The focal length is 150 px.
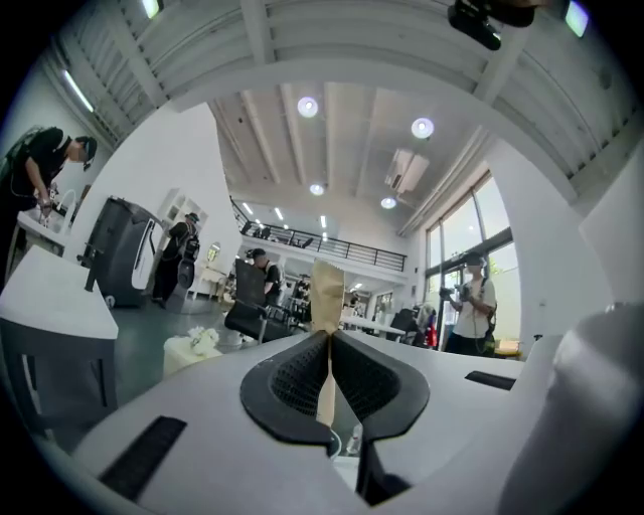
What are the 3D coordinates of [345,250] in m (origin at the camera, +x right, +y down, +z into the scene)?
(0.828, -0.272, 6.128)

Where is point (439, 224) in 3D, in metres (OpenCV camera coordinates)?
(3.949, -1.143, 4.513)

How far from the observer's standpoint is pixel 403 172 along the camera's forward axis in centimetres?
384.0

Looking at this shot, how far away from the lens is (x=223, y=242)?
151.14 inches

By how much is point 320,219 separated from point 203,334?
6.347 meters

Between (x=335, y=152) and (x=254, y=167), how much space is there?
3783 millimetres

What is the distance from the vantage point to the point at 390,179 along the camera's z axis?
423.7 cm

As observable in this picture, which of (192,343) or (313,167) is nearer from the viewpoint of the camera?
(192,343)

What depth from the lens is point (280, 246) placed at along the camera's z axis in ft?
19.496

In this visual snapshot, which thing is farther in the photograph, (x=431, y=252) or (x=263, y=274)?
(x=431, y=252)

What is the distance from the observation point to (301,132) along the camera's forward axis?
4.356m

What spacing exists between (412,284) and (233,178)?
352.92 inches

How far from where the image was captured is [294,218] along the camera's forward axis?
673.3 centimetres

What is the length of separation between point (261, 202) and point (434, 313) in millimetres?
7723

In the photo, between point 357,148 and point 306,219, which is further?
point 306,219

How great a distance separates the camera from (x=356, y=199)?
6483mm

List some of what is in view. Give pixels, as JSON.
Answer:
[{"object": "toothbrush", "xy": [327, 293]}]

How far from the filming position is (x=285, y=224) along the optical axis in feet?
22.881
